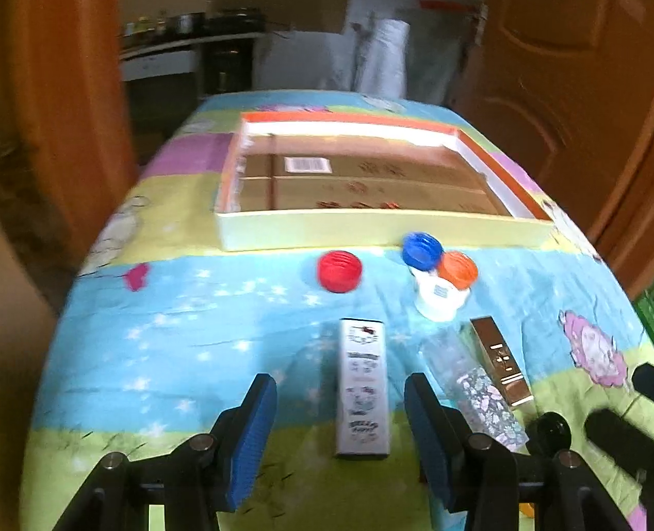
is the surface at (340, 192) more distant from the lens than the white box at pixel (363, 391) yes
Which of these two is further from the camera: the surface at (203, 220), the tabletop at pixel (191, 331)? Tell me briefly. Farther: the surface at (203, 220)
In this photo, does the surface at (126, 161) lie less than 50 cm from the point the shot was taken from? yes
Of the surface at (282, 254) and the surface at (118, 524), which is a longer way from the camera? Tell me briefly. The surface at (282, 254) is deeper.
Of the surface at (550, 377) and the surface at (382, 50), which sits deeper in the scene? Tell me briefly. My answer is the surface at (382, 50).
